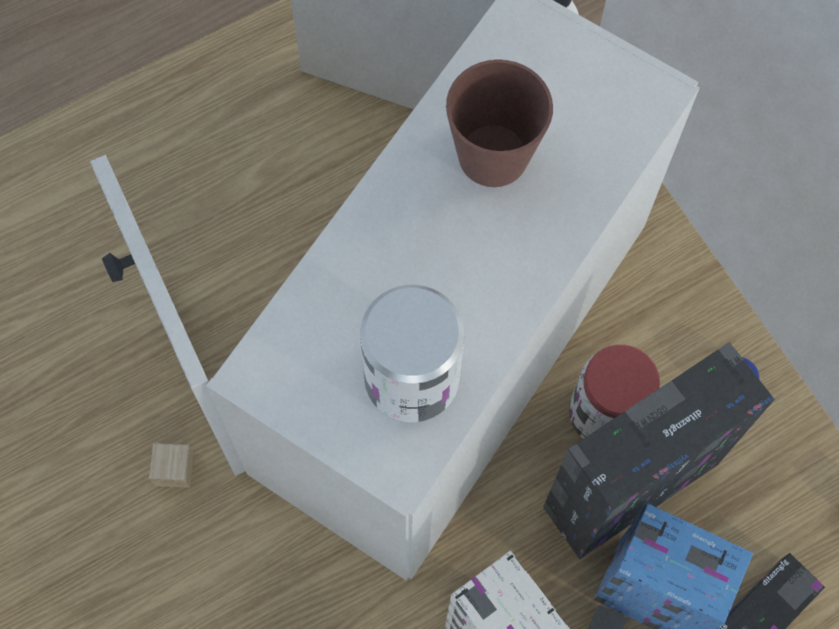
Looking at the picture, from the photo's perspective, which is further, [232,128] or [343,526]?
[232,128]

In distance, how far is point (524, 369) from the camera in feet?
3.866

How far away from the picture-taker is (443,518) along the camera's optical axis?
126.5cm

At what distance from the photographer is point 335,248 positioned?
111.6cm

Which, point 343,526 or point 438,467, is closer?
point 438,467

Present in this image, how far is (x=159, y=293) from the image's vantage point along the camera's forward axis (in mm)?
1101

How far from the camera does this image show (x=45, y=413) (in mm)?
1370

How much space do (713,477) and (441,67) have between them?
0.487m

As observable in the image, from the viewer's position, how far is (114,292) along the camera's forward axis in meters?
1.415

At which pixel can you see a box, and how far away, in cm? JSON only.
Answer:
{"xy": [655, 449], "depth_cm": 112.9}

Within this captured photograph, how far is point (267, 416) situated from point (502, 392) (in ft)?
0.630

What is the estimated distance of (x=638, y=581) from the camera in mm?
1159

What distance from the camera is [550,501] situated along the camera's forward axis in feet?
4.259

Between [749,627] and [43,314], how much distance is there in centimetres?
75.6

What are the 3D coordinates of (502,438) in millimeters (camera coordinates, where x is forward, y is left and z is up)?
(1339, -80, -120)

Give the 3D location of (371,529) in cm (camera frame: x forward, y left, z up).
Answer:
(118.5, 4.1, -18.5)

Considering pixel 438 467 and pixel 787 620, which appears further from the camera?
pixel 787 620

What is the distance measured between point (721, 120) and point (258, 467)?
910mm
